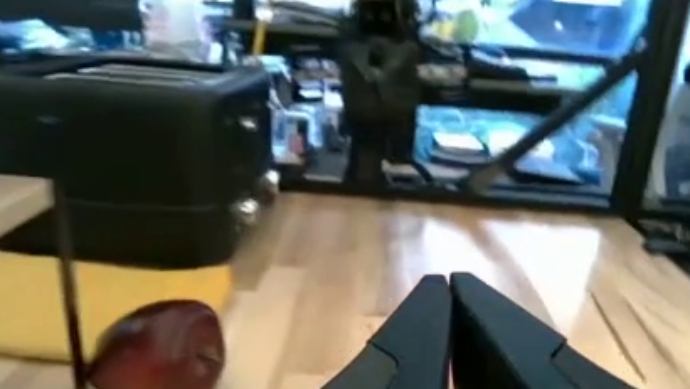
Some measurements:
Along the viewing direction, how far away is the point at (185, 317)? Depth: 33.4cm.
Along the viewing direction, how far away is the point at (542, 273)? Depth: 56.6cm.
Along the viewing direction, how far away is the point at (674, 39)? Depth: 80.0cm.
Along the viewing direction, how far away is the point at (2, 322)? Depth: 40.2cm.
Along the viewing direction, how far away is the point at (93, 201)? Depth: 50.7cm.
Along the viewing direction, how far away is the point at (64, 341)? Depth: 38.9cm.
